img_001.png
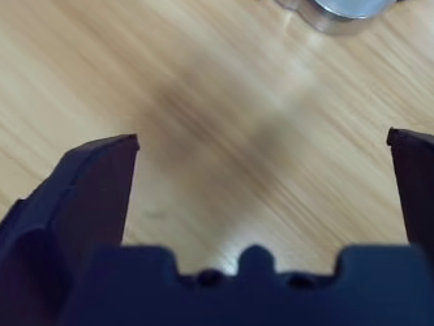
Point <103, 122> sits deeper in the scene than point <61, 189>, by 156 mm.
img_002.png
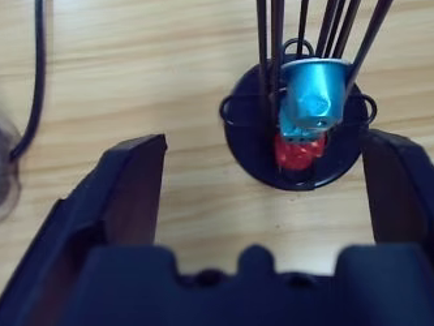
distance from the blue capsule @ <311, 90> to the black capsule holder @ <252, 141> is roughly 127 mm
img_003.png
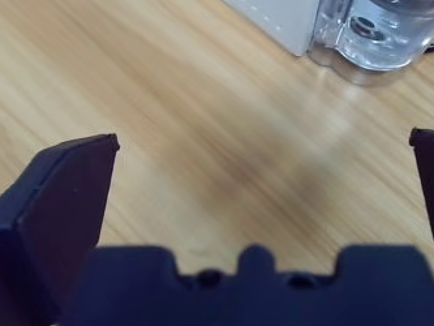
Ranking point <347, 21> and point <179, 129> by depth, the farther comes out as point <179, 129>.
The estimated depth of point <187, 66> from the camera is 293 mm.
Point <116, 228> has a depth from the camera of 268 mm.
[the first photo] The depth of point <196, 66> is 251 mm.
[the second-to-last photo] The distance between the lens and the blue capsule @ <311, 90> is 166 mm.
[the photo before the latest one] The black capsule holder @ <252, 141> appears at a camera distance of 292 mm.
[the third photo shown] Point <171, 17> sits 305 mm from the camera.
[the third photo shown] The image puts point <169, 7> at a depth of 307 mm.
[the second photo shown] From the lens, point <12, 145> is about 318 mm away.
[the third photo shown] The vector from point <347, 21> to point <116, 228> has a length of 199 mm.
